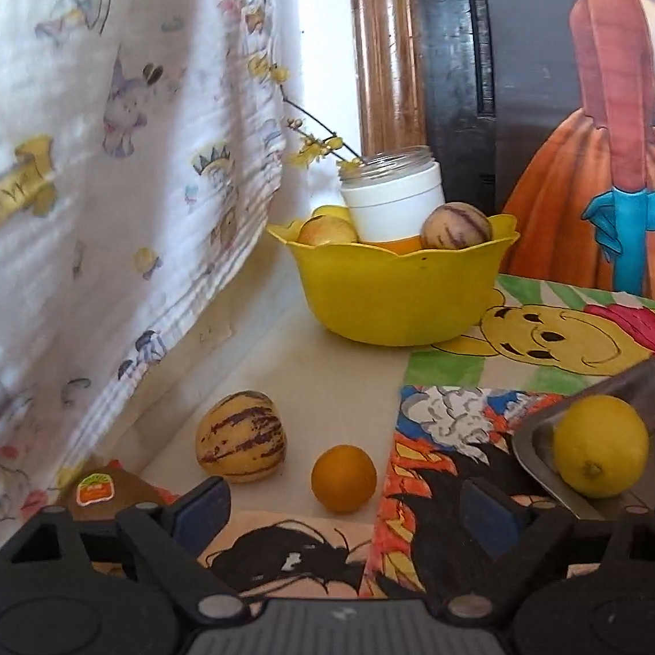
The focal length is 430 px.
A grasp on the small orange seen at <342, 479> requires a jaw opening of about 1.3 in.
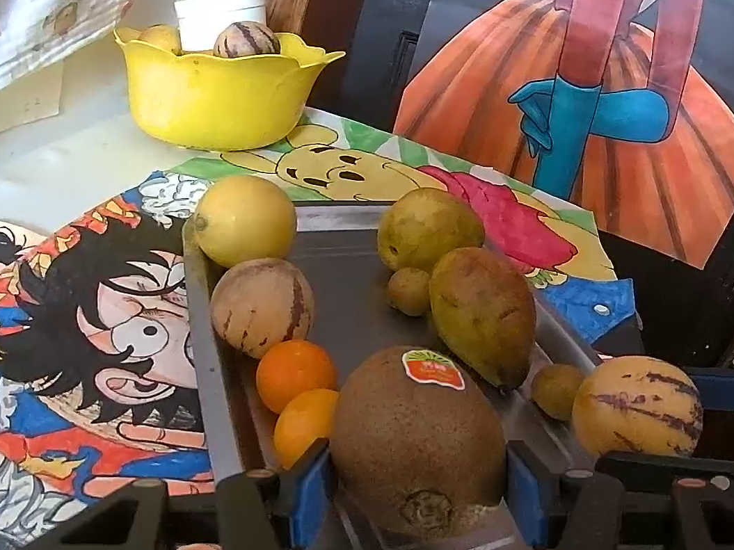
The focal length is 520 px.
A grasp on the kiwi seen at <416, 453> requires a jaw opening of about 1.8 in.
